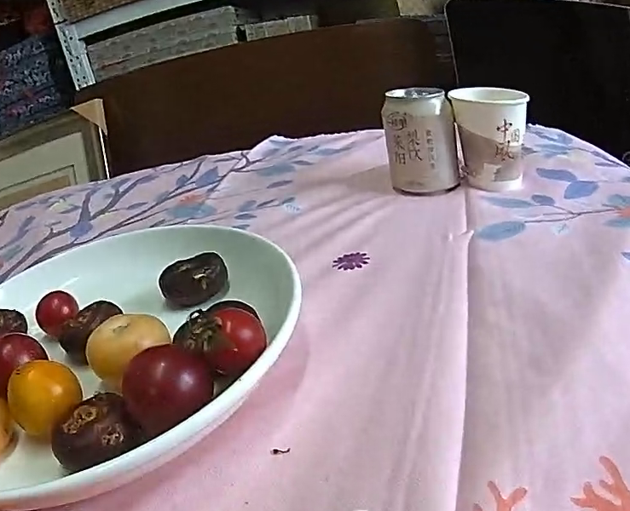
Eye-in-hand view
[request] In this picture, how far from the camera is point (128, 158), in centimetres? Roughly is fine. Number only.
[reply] 130
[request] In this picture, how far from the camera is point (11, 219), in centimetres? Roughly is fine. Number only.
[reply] 67
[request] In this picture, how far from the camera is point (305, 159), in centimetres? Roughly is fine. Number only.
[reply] 60
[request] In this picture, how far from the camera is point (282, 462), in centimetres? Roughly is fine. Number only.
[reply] 21
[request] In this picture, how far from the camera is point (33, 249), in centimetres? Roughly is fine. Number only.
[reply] 51
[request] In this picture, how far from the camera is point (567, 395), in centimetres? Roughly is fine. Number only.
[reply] 21
